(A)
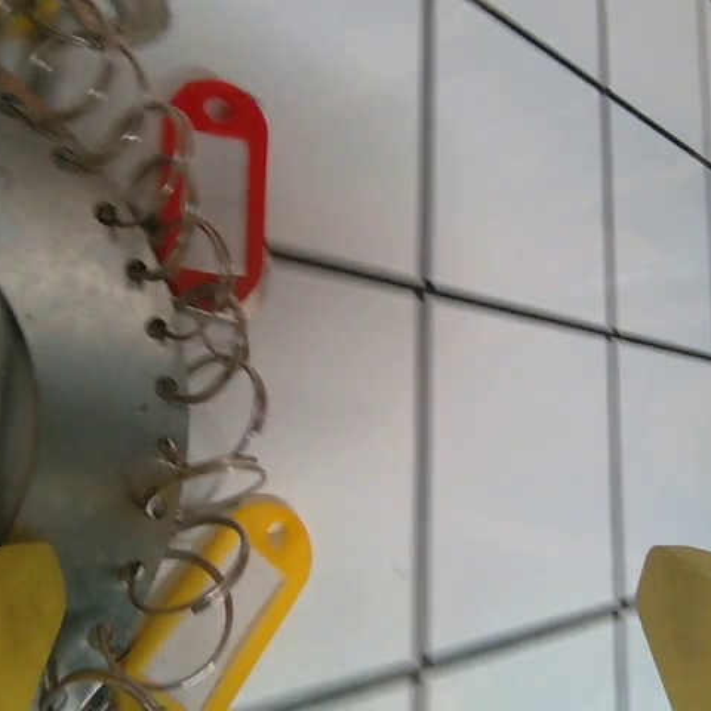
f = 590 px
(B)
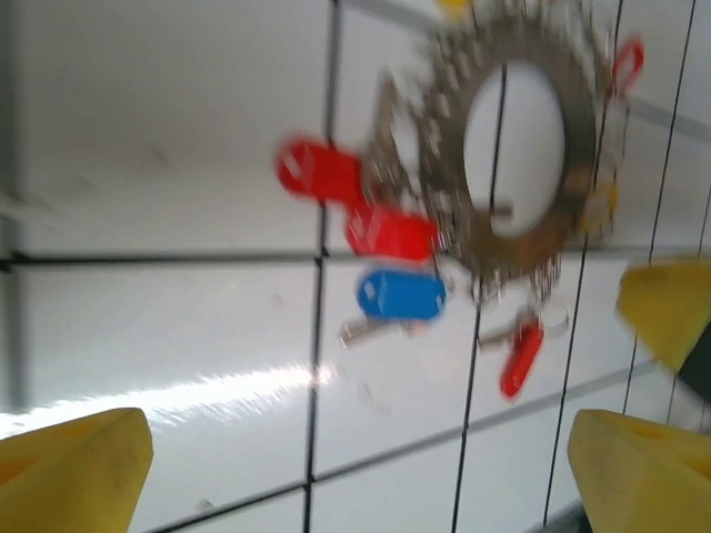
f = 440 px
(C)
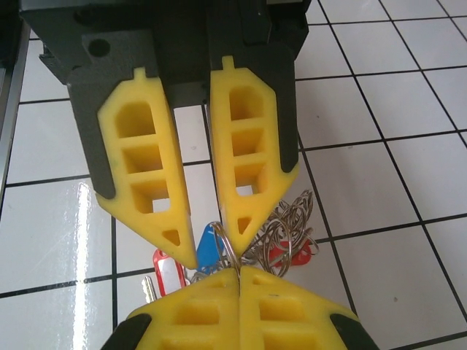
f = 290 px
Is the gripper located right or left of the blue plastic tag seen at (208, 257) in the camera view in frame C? right
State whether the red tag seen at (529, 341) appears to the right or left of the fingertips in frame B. right
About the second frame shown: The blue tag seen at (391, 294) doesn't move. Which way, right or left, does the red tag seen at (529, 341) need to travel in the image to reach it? left
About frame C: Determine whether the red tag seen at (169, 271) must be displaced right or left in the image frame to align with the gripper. right
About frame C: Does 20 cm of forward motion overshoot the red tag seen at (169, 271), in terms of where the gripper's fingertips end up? yes
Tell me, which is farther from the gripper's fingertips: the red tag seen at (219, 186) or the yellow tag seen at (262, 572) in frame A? the red tag
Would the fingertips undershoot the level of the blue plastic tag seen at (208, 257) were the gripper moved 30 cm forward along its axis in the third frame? no
